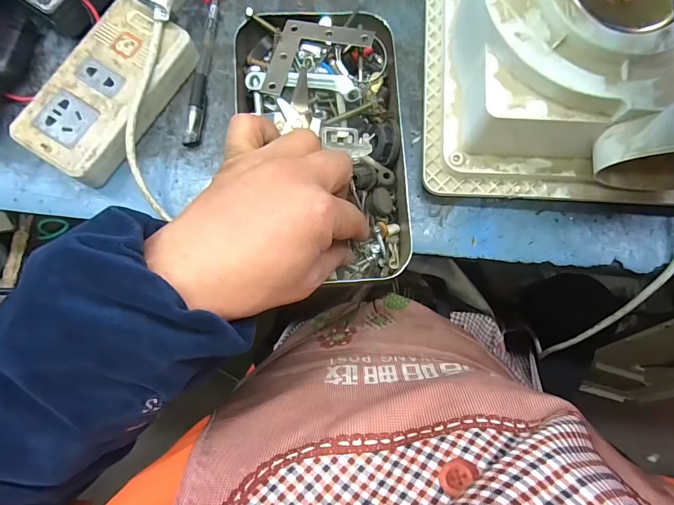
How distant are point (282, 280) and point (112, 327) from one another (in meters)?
0.084

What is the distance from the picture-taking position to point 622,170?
0.298 meters

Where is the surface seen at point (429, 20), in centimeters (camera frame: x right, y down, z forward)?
(8.4, -20.7, 34.6)

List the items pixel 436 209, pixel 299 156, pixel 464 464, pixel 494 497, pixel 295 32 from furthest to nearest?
1. pixel 436 209
2. pixel 295 32
3. pixel 299 156
4. pixel 464 464
5. pixel 494 497

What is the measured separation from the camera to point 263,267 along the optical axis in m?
0.209

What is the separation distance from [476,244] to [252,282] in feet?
0.674

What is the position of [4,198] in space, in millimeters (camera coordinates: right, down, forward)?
(-274, -44, 336)

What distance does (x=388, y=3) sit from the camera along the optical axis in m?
0.364

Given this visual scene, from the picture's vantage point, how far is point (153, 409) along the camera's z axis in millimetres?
207

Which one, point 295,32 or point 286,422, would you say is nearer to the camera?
point 286,422

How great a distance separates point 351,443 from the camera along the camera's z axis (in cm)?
18.8

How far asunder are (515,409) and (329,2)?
0.372 m

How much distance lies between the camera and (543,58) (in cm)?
24.6

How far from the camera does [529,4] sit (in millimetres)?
255

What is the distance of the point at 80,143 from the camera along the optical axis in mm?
309

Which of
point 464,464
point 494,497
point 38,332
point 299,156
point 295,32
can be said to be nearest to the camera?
point 494,497

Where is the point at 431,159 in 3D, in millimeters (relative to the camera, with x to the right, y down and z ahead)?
(81, -79, 323)

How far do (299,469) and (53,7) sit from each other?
38.6 cm

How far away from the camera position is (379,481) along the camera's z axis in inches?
6.77

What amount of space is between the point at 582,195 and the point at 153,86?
0.362m

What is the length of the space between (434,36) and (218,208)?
0.849 ft

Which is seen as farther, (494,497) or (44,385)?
(44,385)

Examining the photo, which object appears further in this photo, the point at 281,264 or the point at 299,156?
the point at 299,156
